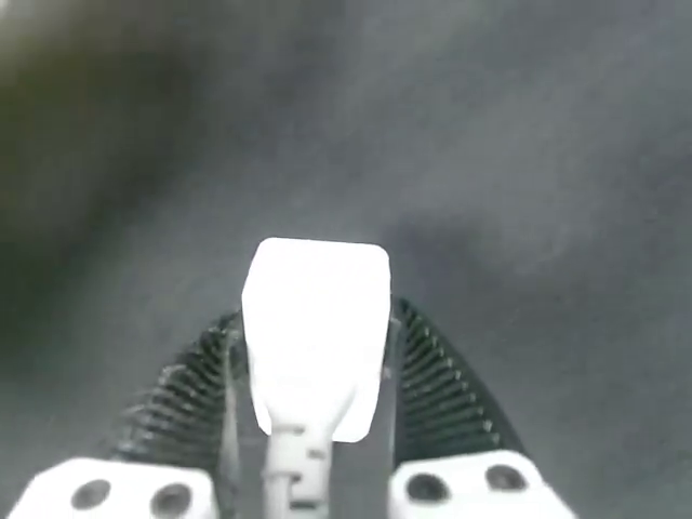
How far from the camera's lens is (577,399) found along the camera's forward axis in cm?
19.4

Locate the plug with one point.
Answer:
(316, 325)

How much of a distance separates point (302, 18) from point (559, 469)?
20.2 cm

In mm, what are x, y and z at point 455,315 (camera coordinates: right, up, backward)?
(42, -23, -180)

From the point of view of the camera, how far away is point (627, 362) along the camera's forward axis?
18.6 centimetres

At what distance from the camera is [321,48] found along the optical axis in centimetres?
14.4

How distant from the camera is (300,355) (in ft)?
0.369

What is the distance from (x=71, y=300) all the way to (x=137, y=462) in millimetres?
116

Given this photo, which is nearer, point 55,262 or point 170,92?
point 170,92

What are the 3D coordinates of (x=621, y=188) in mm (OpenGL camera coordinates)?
(92, 21, -162)

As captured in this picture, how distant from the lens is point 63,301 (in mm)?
177

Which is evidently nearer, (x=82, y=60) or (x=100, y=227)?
(x=82, y=60)

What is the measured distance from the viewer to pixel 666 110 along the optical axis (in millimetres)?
149

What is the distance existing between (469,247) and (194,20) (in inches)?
4.39

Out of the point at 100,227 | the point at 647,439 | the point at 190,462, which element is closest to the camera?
the point at 190,462

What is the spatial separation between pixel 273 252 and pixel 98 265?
0.262 ft

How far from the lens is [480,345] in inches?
7.29

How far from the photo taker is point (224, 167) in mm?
158
